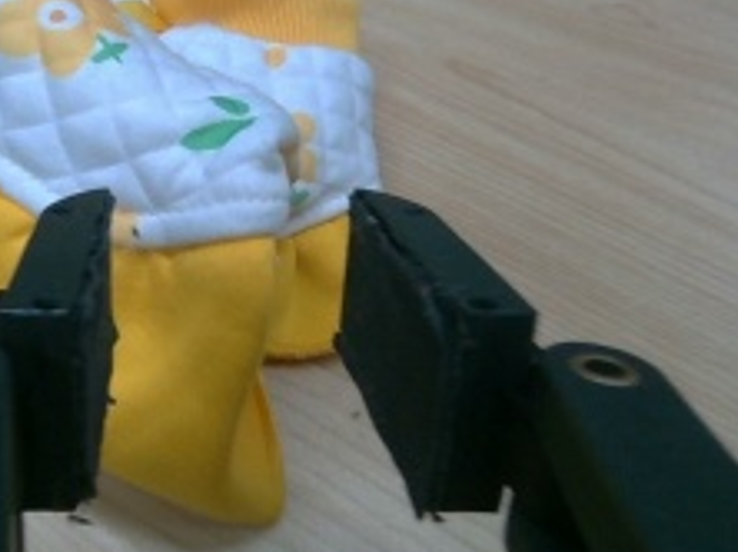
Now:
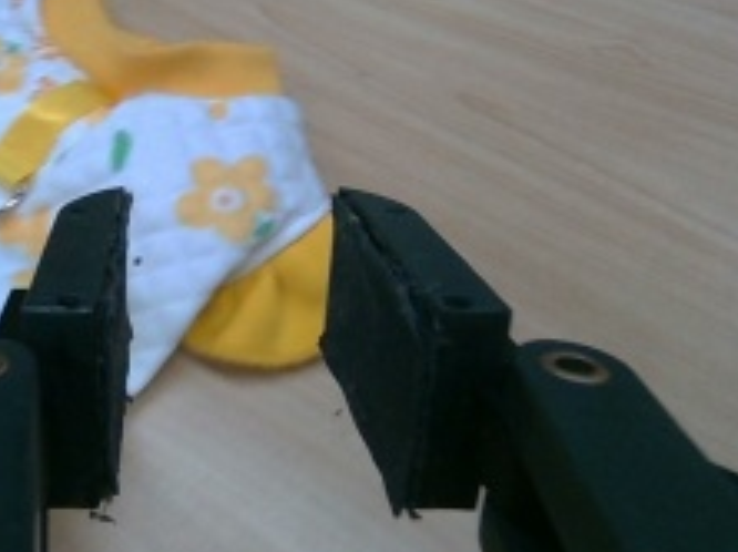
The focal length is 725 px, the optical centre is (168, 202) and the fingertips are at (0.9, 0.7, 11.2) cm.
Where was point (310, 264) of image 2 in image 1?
[331, 252]
